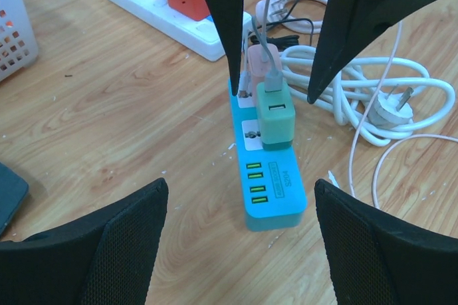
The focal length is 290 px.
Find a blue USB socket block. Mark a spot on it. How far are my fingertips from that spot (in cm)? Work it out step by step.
Where the fingertips would meet: at (239, 184), depth ≈ 14.9 cm
Blue USB socket block: at (276, 202), depth ≈ 22.3 cm
Ahead = object depth − fingertip depth = 22.3 − 14.9 = 7.4 cm
Right of the fingertips ≈ 2.8 cm
Down from the fingertips ≈ 2.3 cm
Total distance = √(ahead² + right² + down²) = √(7.4² + 2.8² + 2.3²) = 8.2 cm
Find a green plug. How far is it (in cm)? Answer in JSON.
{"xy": [276, 107], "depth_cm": 21.9}
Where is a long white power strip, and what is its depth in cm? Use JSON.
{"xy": [195, 34], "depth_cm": 34.5}
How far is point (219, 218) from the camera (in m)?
0.248
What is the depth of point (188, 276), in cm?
22.4
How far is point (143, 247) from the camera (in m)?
0.113
